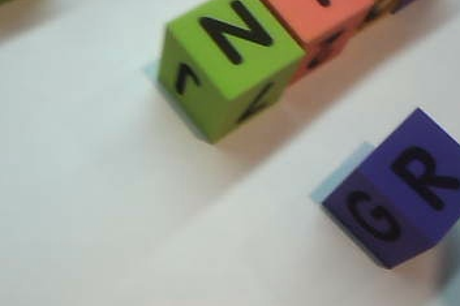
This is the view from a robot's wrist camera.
What is the maximum extent of the blue block at (405, 195)?
=> 7.0 centimetres
Confirm or deny: the blue block at (405, 195) is wider than 2 centimetres. (yes/no)
=> Yes
For a two-finger grasp, how wide is the green block at (230, 56)?
=> 6.7 centimetres
What's the z-distance of the blue block at (405, 195) from the camera?
=> 27.3 centimetres
